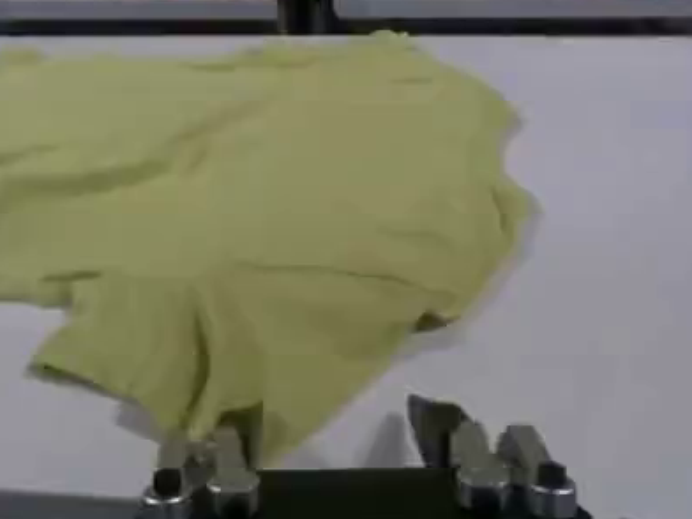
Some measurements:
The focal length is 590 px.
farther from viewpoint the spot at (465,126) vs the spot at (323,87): the spot at (323,87)
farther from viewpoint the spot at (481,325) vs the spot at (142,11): the spot at (142,11)
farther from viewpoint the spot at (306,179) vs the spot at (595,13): the spot at (595,13)
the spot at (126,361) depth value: 10.0 inches
